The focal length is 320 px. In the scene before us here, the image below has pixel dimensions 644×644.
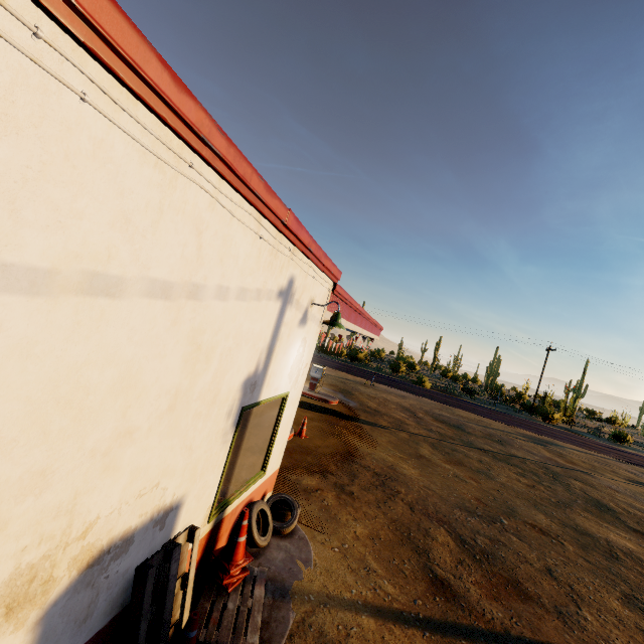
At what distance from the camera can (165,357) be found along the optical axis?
8.64 ft

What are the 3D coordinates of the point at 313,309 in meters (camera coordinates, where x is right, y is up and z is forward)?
(-0.16, 0.23, 5.94)

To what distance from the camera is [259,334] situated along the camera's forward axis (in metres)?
4.12

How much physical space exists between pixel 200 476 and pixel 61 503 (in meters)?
1.75

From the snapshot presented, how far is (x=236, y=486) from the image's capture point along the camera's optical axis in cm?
498

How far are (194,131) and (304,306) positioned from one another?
346 centimetres

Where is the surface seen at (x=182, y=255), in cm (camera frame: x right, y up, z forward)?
(-108, 52, 250)

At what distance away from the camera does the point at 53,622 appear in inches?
90.9

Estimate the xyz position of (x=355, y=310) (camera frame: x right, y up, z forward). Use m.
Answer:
(1.01, 0.35, 9.66)

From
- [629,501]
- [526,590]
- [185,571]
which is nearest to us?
[185,571]

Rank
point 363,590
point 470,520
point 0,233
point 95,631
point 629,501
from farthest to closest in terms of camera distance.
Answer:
point 629,501, point 470,520, point 363,590, point 95,631, point 0,233

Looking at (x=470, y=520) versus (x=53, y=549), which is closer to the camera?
(x=53, y=549)

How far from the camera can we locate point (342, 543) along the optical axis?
20.1 ft

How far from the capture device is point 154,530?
3158mm

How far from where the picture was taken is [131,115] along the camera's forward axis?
181 centimetres

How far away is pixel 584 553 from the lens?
8445mm

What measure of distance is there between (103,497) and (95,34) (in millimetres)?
2877

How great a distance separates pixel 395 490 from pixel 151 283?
29.6 feet

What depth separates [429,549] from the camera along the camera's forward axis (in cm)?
673

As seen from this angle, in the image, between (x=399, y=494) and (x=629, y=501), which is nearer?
(x=399, y=494)

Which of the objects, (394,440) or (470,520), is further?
(394,440)

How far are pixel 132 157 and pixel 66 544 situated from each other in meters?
2.62

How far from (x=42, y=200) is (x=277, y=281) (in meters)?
2.75
